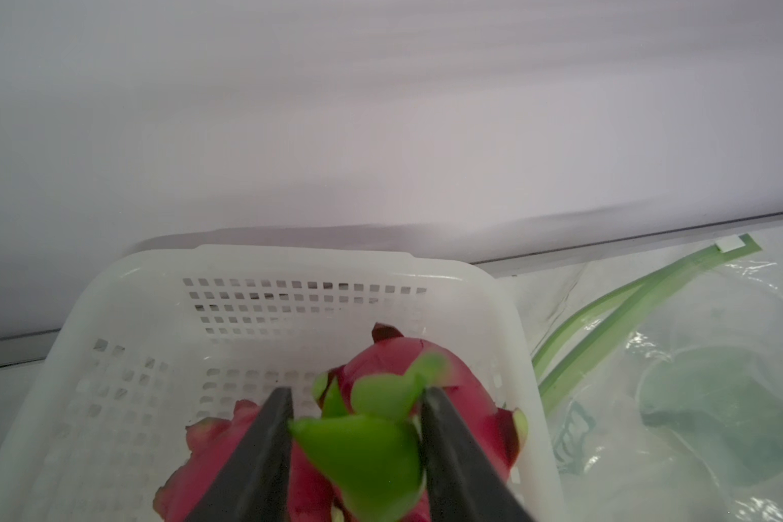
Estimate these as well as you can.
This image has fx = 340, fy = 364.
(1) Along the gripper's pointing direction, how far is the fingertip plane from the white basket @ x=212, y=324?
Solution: about 13.1 cm
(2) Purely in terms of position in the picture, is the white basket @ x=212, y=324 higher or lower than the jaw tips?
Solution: higher
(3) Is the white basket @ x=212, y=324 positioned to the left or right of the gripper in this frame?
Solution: left
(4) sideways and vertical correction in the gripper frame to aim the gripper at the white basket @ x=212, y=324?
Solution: 11.2 cm to the left, then 9.7 cm down
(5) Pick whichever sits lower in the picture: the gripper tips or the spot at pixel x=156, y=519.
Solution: the spot at pixel x=156, y=519
